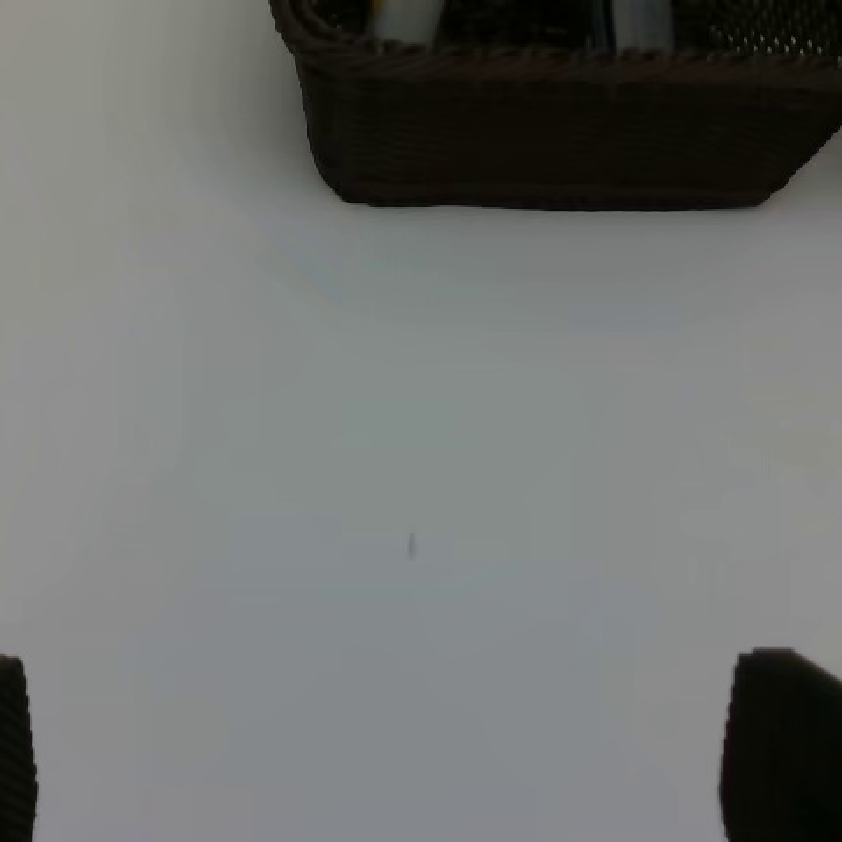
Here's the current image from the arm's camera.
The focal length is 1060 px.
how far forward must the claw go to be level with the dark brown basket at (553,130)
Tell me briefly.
The axial distance from the jaws to the dark brown basket at (553,130) is 39cm.
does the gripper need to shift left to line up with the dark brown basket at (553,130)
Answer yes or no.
No.
